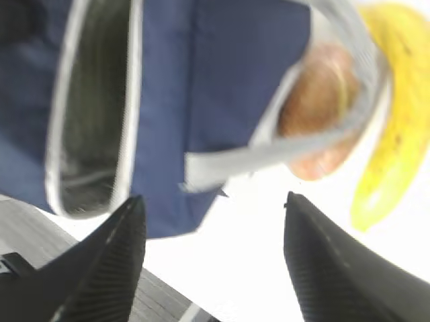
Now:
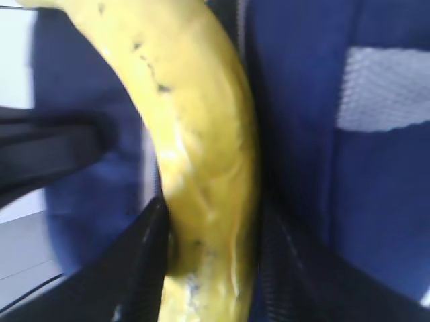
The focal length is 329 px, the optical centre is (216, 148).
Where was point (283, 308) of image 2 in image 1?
on the gripper
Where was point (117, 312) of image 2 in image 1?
on the gripper
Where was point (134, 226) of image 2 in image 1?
on the gripper
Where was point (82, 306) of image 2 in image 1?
on the gripper
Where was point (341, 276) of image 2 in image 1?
on the gripper
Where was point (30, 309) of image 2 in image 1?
on the gripper
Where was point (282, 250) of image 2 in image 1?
on the gripper
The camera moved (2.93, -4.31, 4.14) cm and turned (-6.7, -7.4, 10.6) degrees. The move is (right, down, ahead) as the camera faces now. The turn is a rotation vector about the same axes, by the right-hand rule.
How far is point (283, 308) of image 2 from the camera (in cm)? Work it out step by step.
Match in image 1: it moves with the camera, so can't triangulate
Depth by eye ≈ 8.7 cm
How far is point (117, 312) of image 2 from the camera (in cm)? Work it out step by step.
Match in image 1: it moves with the camera, so can't triangulate
Depth by eye ≈ 5.9 cm
